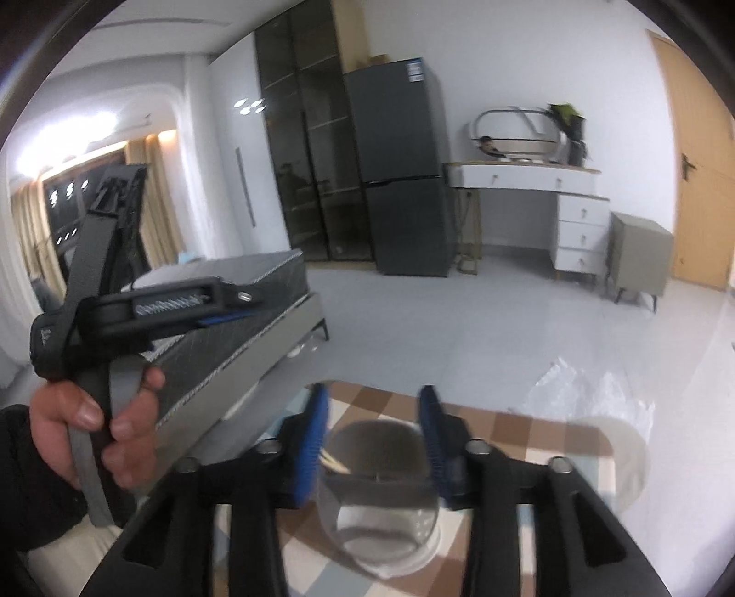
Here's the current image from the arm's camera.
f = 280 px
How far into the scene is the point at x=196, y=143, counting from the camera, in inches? It's about 72.3 in away.
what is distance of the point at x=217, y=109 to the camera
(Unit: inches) I'd say 71.1 in.
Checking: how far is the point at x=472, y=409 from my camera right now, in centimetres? It's 43.8 cm away.
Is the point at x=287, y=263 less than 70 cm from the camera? no
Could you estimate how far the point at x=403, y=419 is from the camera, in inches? 17.8 in, roughly.
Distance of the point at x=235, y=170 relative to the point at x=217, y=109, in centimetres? Straight line: 71.9 cm.
